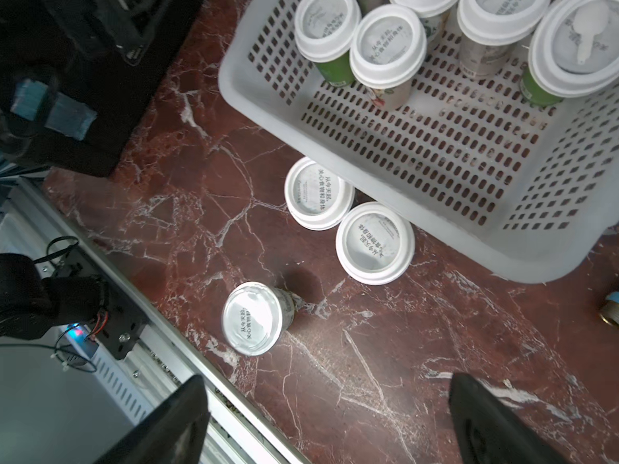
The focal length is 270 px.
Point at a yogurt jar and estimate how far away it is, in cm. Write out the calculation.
Location: (388, 48)
Endpoints: (352, 42), (419, 68)
Size in pixels = sqrt((419 - 352)^2 + (68 - 42)^2) = 72 px
Real size ≈ 6.8 cm
Depth = focal length * real size / size in pixels = 270 * 6.8 / 72 = 25.5 cm
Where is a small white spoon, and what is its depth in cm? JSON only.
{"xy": [592, 17], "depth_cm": 21.0}
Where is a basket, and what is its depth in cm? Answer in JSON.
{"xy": [513, 177], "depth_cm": 28.2}
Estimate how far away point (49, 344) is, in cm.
43.1
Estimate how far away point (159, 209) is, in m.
0.414
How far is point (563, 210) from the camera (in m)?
0.203
